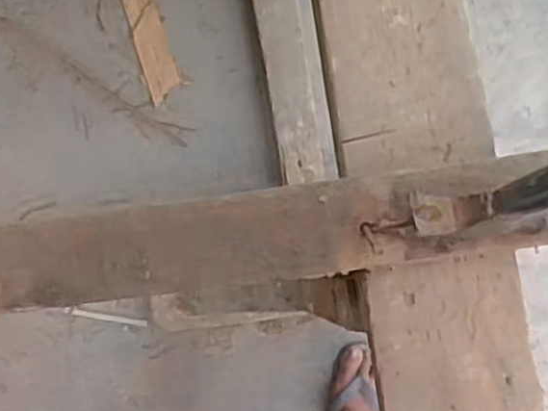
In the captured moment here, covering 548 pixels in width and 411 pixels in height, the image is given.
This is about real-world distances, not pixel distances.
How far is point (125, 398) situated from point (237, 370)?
0.20 meters

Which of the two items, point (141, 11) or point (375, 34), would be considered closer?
point (375, 34)

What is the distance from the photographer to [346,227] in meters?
0.47

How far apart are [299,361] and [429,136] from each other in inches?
31.21

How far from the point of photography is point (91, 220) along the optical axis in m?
0.47

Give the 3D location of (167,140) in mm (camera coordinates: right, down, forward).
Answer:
(-186, -114, 1262)

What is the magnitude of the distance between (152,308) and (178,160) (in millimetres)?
259

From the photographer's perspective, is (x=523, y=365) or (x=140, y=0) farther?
(x=140, y=0)

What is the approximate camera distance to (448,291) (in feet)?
1.66

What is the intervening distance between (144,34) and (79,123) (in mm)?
197

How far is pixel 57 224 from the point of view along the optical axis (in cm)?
46.6

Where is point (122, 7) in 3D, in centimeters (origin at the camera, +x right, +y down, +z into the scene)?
(-27.1, -35.7, 129.2)

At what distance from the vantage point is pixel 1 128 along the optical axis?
1.28m

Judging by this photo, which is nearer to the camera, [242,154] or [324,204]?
[324,204]

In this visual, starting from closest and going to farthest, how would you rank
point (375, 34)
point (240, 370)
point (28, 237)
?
point (28, 237) → point (375, 34) → point (240, 370)

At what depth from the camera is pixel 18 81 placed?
1.27 metres

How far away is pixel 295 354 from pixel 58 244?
32.64 inches

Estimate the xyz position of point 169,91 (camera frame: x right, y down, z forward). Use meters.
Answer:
(-0.182, -0.199, 1.269)

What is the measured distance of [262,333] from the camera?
124.3cm

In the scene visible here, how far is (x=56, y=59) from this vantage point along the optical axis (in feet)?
4.19

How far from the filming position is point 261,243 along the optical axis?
466 mm

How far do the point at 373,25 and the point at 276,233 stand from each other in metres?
0.17

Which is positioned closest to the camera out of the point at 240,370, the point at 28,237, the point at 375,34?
the point at 28,237
